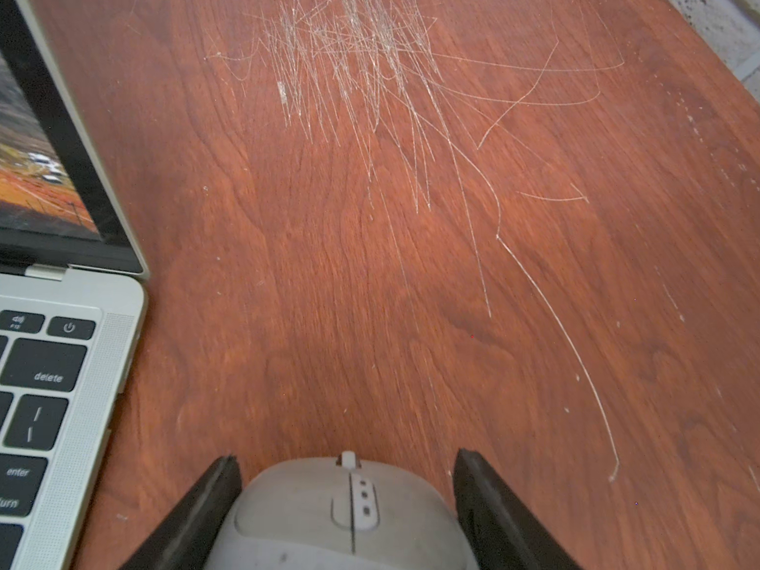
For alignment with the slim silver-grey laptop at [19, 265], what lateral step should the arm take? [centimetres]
left: 13.6
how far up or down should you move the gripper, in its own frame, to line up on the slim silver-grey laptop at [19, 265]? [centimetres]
up: 3.5
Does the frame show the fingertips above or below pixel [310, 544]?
above
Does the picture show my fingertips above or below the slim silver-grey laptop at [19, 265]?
below
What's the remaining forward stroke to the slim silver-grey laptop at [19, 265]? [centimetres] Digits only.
6.1
